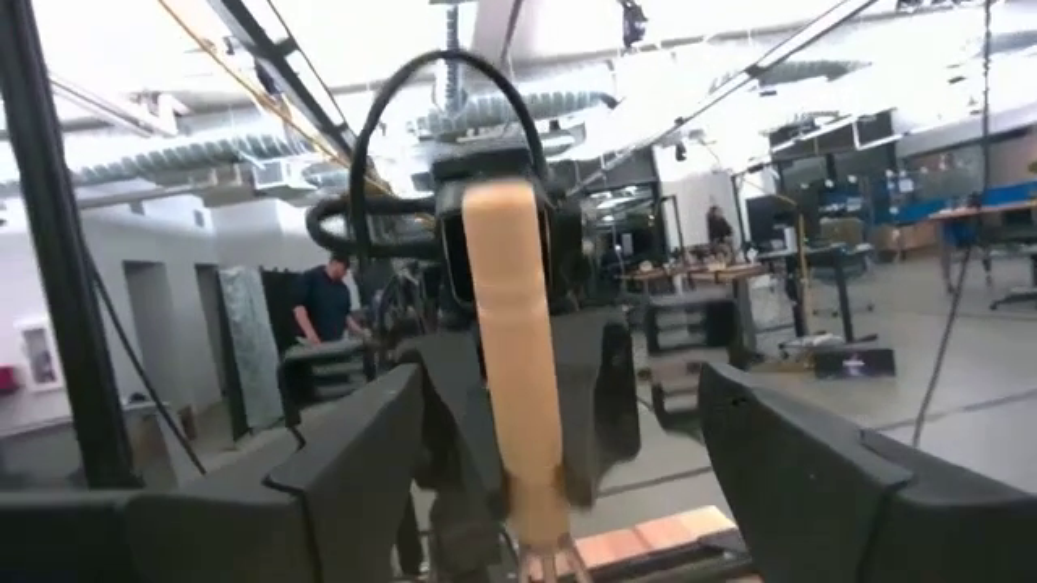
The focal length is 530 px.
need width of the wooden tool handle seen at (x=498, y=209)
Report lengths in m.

0.016 m

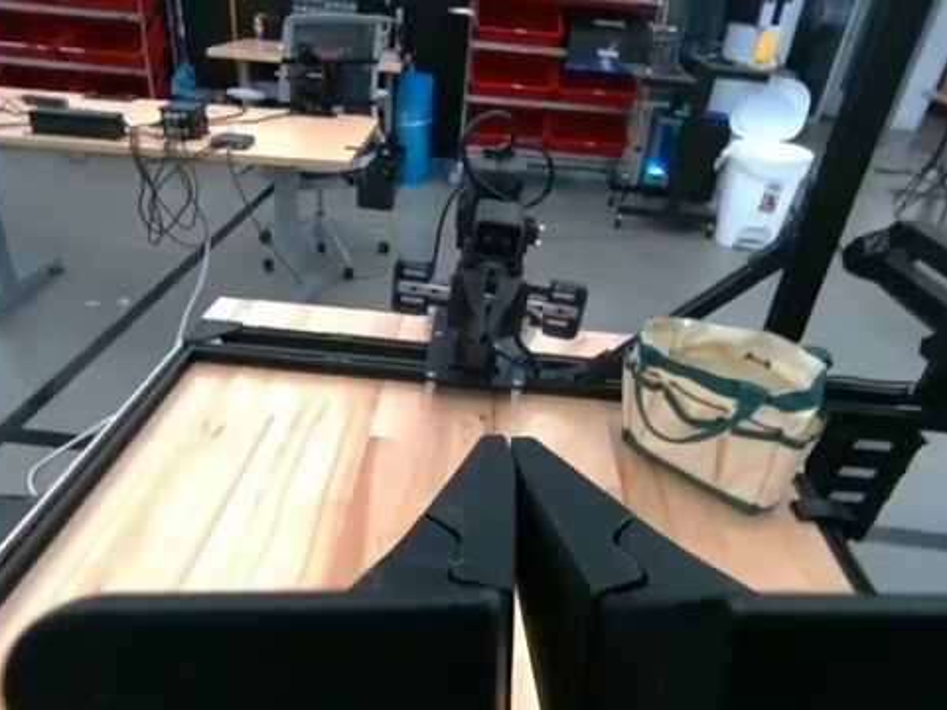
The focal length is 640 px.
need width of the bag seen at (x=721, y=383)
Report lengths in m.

0.193 m

